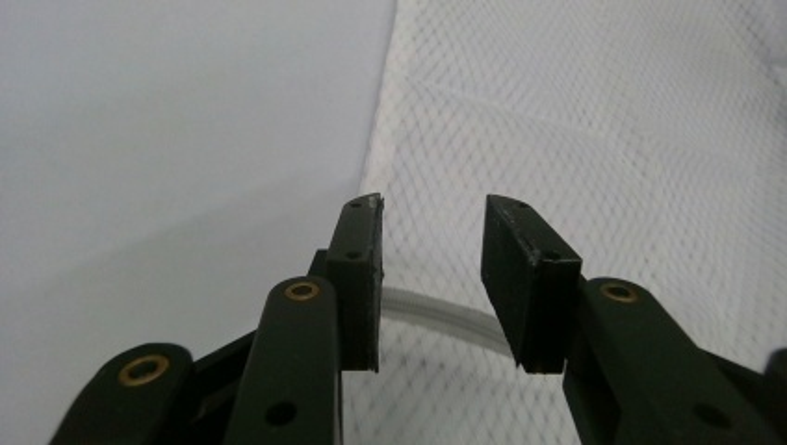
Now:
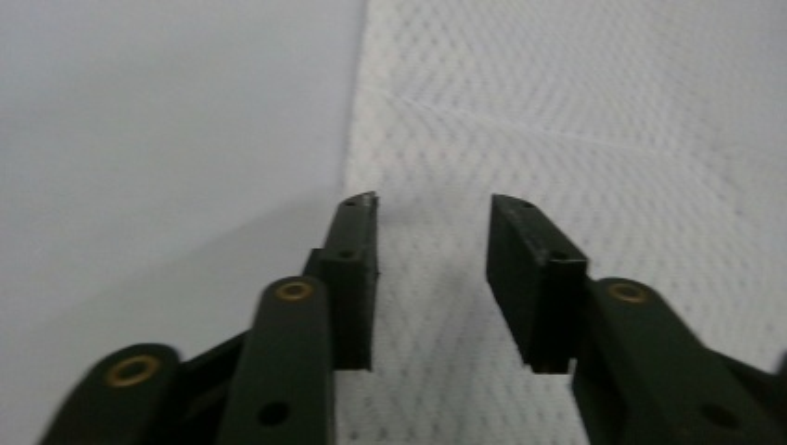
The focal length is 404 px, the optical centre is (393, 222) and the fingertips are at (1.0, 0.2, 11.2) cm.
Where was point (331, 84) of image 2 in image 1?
[362, 64]
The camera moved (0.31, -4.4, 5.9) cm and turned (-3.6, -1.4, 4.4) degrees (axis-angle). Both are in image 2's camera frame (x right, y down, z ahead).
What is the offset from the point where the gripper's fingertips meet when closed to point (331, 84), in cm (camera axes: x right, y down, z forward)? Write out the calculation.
In image 1: (362, 64)
Lens distortion: small
Corrected for the turn = (362, 64) rotated by (3.6, 1.4, -4.4) degrees = (358, 37)
Disparity in y = 37 - 84 = -47 px
Pixels from centre = 37 - 222 = -185 px
Depth = (focal length * move down - pixels from centre * move ahead) / disparity = (404 * (-4.4) - (-185) * 5.9) / (-47) = (-1777.6 - (-1091.5)) / (-47) = -686.1 / (-47) = 14.6 cm
Right of the camera = (x - centre x) * depth / focal length = (331 - 393) * 14.6 / 404 = -2.2 cm
Down from the camera = (y - centre y) * depth / focal length = (84 - 222) * 14.6 / 404 = -5.0 cm
Offset = (right, down, depth) - fingertips = (-2.2, -5.0, 14.6) - (1.0, 0.2, 11.2) = (-3.2, -5.2, 3.4) cm
If I closed now, would that point be between the fingertips? no
